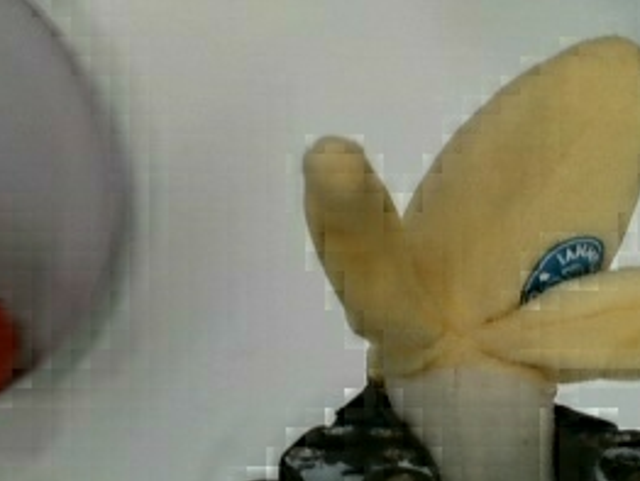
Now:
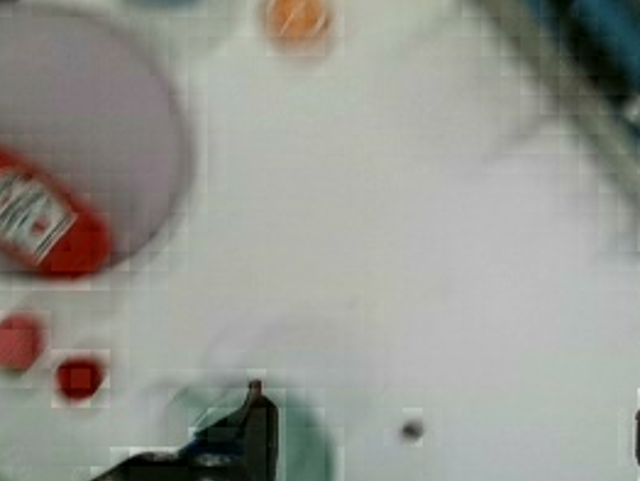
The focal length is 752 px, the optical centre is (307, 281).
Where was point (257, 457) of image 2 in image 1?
on the gripper
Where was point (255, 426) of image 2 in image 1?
on the gripper
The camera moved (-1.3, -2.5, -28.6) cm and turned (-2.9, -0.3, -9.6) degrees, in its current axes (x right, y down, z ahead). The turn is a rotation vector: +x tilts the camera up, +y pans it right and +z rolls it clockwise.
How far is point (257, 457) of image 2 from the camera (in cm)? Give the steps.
Match in image 1: it moves with the camera, so can't triangulate
Estimated depth: about 12.3 cm
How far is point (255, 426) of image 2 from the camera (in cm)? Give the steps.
Match in image 1: it moves with the camera, so can't triangulate
Estimated depth: about 13.7 cm
